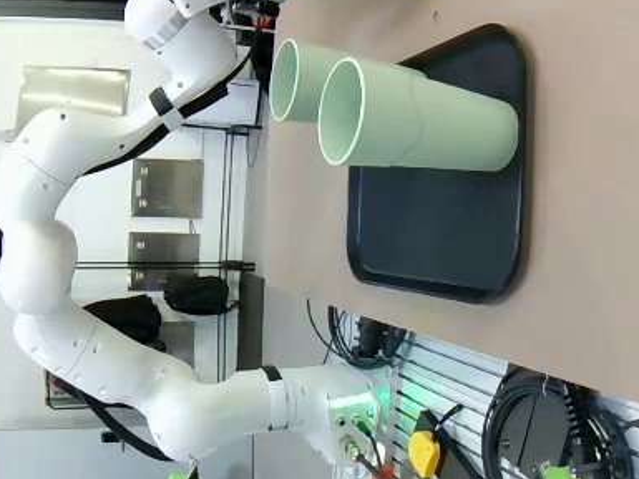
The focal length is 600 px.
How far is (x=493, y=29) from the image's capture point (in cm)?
51.9

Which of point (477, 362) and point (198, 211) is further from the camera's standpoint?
point (198, 211)

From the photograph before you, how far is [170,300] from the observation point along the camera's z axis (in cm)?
399.4

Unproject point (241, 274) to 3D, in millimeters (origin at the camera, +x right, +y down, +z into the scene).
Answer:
(-575, 251, 4371)

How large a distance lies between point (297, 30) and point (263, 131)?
3274 millimetres

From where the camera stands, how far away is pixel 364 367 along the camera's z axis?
999 millimetres

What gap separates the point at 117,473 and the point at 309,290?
3.532 meters

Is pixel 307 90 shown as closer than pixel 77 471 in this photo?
Yes

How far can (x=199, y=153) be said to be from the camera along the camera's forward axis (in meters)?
4.290

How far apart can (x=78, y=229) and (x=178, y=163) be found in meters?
0.855

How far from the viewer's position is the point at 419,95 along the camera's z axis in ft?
1.491

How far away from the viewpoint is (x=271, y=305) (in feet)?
12.874

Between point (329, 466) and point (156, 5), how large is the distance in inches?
108.29

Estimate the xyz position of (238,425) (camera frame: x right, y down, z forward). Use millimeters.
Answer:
(-135, 299, 930)

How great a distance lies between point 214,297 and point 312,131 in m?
3.298

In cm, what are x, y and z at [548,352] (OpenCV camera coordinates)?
(18.7, 8.9, 45.5)

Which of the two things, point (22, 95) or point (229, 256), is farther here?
point (229, 256)

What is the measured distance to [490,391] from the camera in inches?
29.00

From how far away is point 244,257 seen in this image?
4.416 m

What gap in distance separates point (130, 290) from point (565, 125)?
3991mm

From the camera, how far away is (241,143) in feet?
14.463

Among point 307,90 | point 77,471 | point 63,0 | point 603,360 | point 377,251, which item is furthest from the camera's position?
point 63,0

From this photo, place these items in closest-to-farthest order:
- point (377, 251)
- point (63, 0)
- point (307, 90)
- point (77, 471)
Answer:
point (307, 90)
point (377, 251)
point (77, 471)
point (63, 0)
